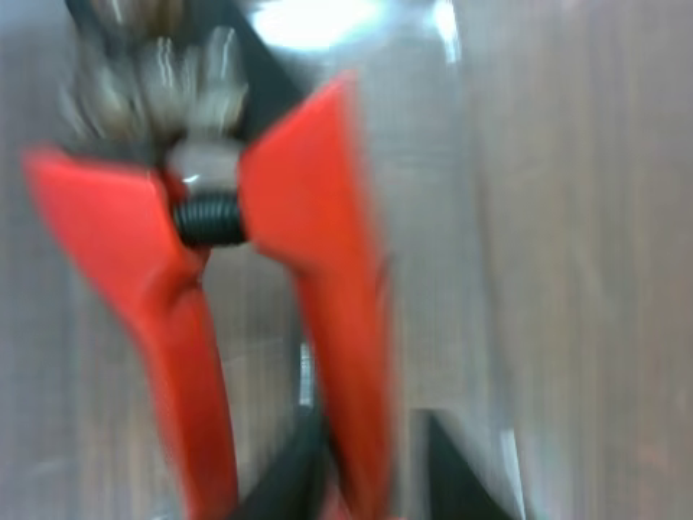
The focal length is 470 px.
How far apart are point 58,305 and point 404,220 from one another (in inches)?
3.64

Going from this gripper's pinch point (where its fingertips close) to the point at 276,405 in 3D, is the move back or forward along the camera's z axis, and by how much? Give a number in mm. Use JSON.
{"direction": "forward", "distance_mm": 34}

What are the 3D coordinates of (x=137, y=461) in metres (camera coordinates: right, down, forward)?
(-0.053, 0.051, 0.122)

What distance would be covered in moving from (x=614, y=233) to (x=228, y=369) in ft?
0.425

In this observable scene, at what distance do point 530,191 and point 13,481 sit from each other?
160 mm

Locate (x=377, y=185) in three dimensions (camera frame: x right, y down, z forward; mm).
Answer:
(9, -21, 135)

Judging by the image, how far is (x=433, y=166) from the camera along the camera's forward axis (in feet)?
0.454

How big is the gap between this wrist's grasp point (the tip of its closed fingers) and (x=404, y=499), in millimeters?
55

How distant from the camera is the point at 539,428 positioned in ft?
0.480

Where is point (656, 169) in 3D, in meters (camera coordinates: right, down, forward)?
(0.108, -0.031, 0.156)

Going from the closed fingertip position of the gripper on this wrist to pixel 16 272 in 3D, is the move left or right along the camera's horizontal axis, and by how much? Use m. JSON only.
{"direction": "left", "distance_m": 0.084}

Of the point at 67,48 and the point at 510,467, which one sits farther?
the point at 510,467

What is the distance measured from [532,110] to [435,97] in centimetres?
3.3

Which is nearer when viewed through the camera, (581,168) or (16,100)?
(16,100)

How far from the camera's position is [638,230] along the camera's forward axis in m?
0.154

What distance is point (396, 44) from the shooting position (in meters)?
0.136

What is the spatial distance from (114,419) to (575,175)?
15.2 centimetres

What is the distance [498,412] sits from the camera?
0.143 meters

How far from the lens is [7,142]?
0.379 ft

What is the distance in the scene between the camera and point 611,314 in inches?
5.99

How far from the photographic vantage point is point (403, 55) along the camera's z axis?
136 mm

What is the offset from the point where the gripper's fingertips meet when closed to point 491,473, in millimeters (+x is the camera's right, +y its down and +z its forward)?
(40, 32, 48)

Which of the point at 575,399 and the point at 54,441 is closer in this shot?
the point at 54,441

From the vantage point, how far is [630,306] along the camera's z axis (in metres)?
0.154

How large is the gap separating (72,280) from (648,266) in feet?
0.576
